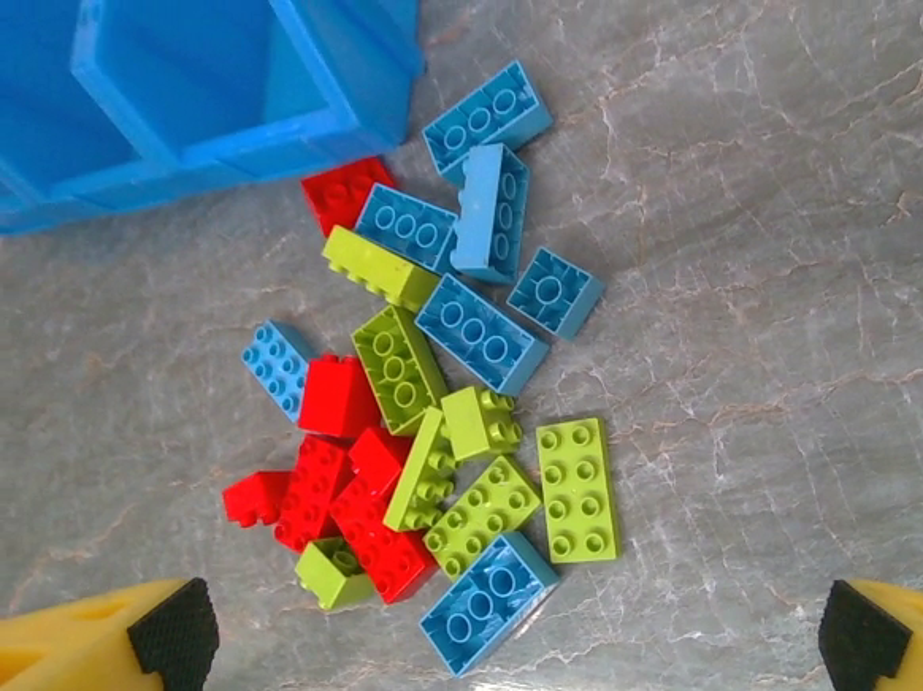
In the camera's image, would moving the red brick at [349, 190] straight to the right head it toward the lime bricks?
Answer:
yes
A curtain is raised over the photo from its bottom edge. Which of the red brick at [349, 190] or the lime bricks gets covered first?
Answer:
the lime bricks
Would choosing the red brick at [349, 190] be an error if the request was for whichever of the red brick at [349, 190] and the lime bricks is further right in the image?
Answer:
yes
